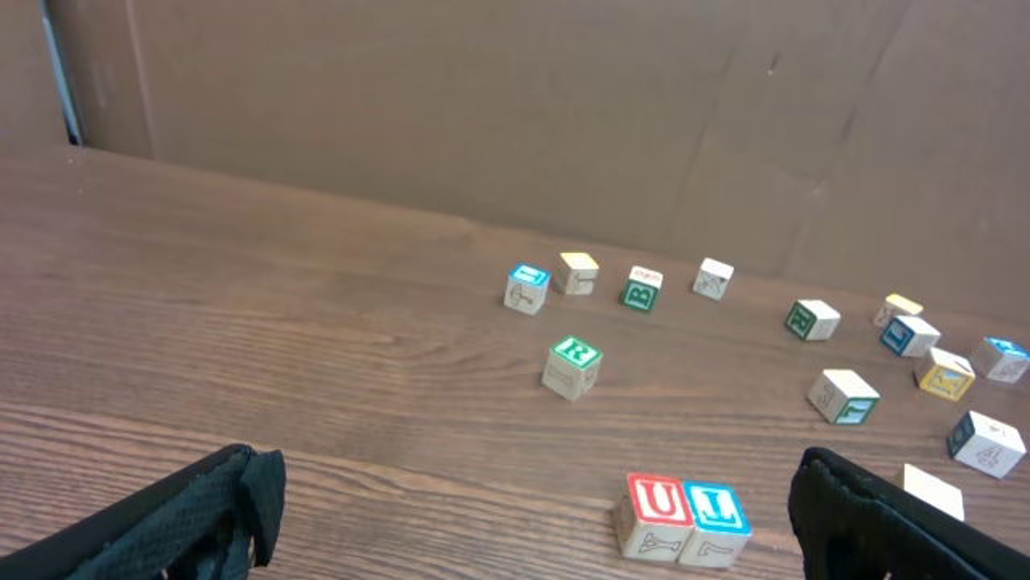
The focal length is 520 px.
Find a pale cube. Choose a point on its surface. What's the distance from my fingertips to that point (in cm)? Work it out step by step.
Where the fingertips would meet: at (511, 477), depth ≈ 9.5 cm
Pale cube: at (985, 442), depth ≈ 37.1 cm
Ahead = object depth - fingertip depth = 37.1 - 9.5 = 27.6 cm
Right of the fingertips ≈ 33.8 cm
Down from the fingertips ≈ 7.4 cm
Distance = √(ahead² + right² + down²) = √(27.6² + 33.8² + 7.4²) = 44.3 cm
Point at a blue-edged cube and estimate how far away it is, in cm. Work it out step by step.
Position in the image: (910, 337)
Edges: (897, 353), (922, 319)
Size in pixels = √((922 - 897)² + (353 - 319)²) = 42 px
Physical size ≈ 4.1 cm
Depth = focal length × physical size / size in pixels = 520 × 4.1 / 42 = 50.8 cm
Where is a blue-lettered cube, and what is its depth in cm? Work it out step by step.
Position in the image: (527, 279)
Edges: (520, 312), (532, 266)
Size in pixels = √((532 - 520)² + (312 - 266)²) = 48 px
Physical size ≈ 4.1 cm
Depth = focal length × physical size / size in pixels = 520 × 4.1 / 48 = 44.4 cm
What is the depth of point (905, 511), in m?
0.07
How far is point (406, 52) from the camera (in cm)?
54.7
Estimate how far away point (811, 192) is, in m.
0.57
